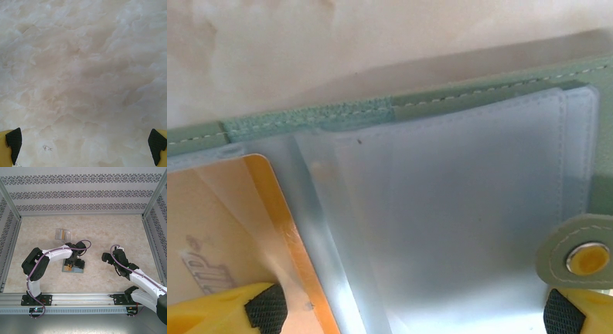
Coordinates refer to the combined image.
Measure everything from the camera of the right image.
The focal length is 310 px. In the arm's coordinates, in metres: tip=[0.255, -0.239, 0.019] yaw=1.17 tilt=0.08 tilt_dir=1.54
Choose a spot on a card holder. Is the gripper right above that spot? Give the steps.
Card holder: at (476, 193)
Spot straight below the gripper: (411, 295)
Error right in the picture ≈ 0.016 m
Error up in the picture ≈ 0.036 m
Picture right, in the arm's axes = (cos(yaw), sin(yaw)) = (cos(1.17), sin(1.17)) = (0.390, 0.921)
Picture up, in the arm's axes = (-sin(yaw), cos(yaw)) = (-0.921, 0.390)
Move = error right × picture right + error up × picture up = 0.016 × (0.390, 0.921) + 0.036 × (-0.921, 0.390) = (-0.027, 0.029) m
Target = tip + move = (0.255, -0.239) + (-0.027, 0.029) = (0.228, -0.210) m
Distance to move = √((-0.027)² + 0.029²) = 0.040 m
Lined up (within 0.02 m)? 0.040 ≥ 0.02, so no
